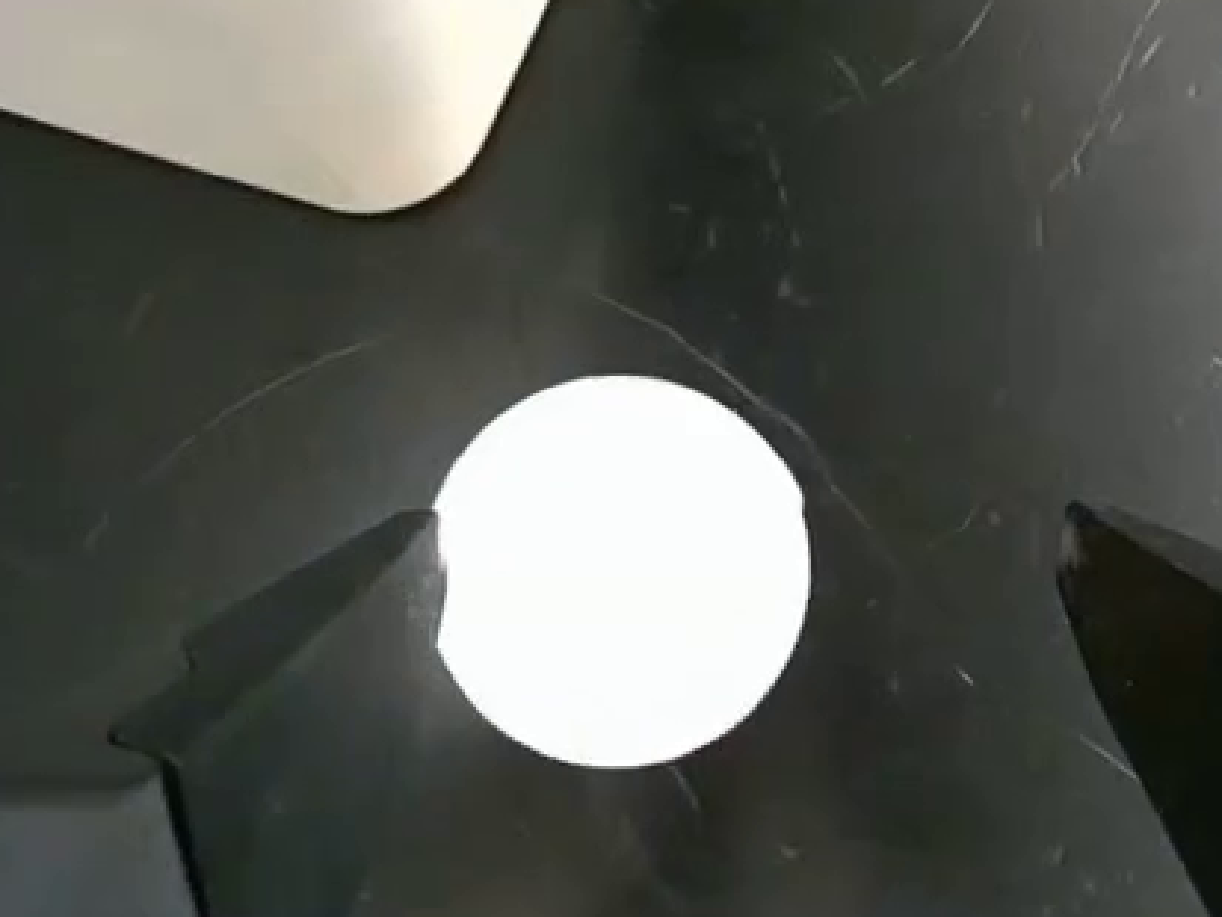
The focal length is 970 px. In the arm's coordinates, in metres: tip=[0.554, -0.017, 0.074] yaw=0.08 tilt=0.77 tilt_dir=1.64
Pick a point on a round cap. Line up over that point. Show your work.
Round cap: at (622, 569)
Going straight down, the gripper lands at: (767, 570)
Error right in the image: about -0.017 m
Error up in the image: about 0.000 m
Image right, in the arm's axes = (cos(yaw), sin(yaw)) = (cos(0.08), sin(0.08)) = (0.997, 0.080)
Image up, in the arm's axes = (-sin(yaw), cos(yaw)) = (-0.080, 0.997)
Move = error right * image right + error up * image up = -0.017 * (0.997, 0.080) + 0.000 * (-0.080, 0.997) = (-0.017, -0.001) m
Goal = tip + move = (0.554, -0.017) + (-0.017, -0.001) = (0.537, -0.018) m
Length of the move = sqrt((-0.017)^2 + (-0.001)^2) = 0.017 m
Lined up before moving (within 0.02 m)? 0.017 < 0.02, so yes
